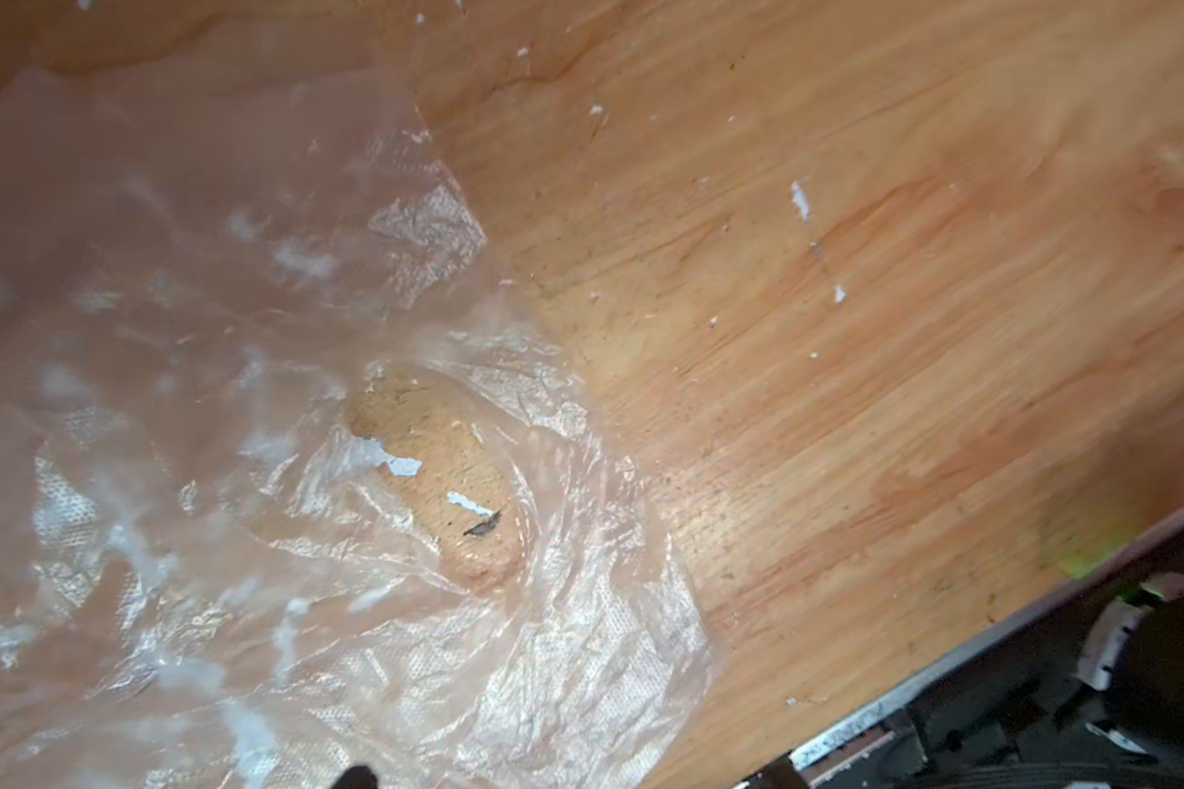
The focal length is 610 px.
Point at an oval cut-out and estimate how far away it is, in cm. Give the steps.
Location: (434, 481)
Endpoints: (382, 372), (513, 578)
Size in pixels = √((513 − 382)² + (578 − 372)²) = 244 px
True size ≈ 8.0 cm
Distance = focal length × true size / size in pixels = 610 × 8.0 / 244 = 20.0 cm
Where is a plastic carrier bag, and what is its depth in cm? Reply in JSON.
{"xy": [106, 490], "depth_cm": 19.2}
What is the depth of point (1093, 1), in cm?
21.5
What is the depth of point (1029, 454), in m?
0.244
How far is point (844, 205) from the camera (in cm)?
21.3
